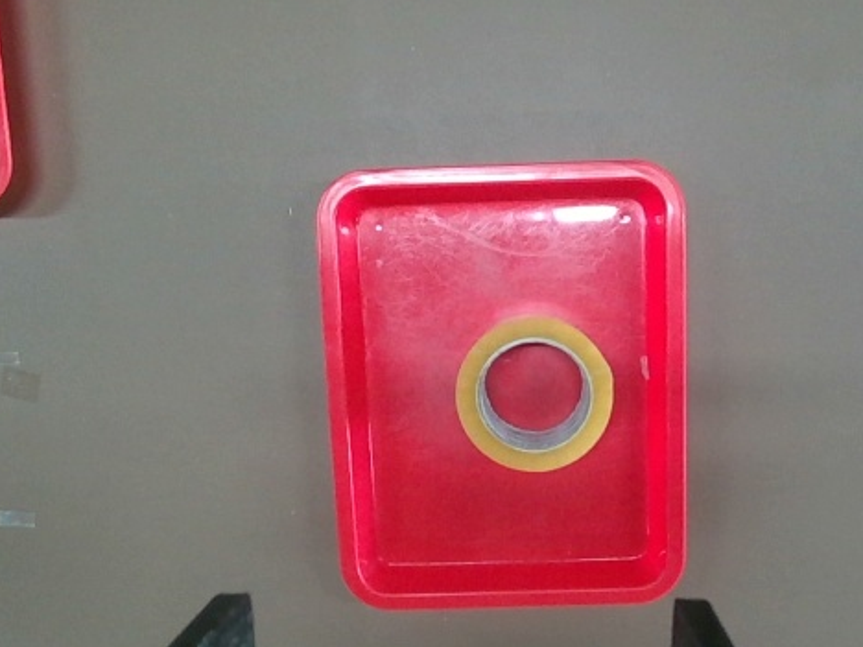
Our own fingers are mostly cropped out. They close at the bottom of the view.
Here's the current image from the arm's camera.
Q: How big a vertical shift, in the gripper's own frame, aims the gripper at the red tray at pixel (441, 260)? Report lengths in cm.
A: up: 8.8
